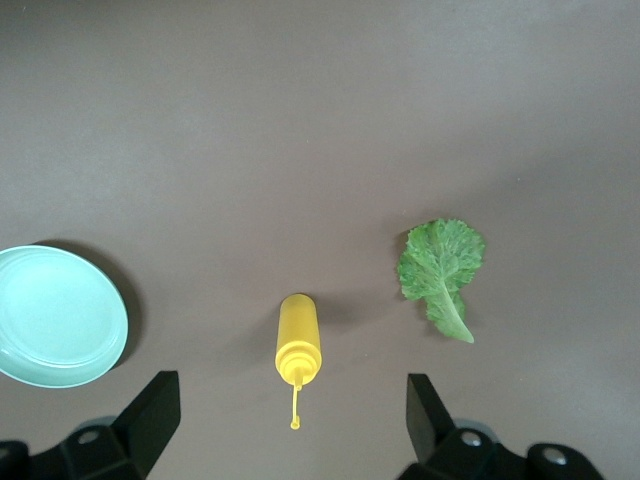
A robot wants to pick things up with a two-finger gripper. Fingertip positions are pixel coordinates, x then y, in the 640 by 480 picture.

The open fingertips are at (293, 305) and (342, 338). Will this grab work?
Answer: No

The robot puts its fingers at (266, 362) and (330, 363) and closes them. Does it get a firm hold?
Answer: Yes

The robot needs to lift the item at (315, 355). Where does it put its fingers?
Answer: [[270, 343], [318, 375]]

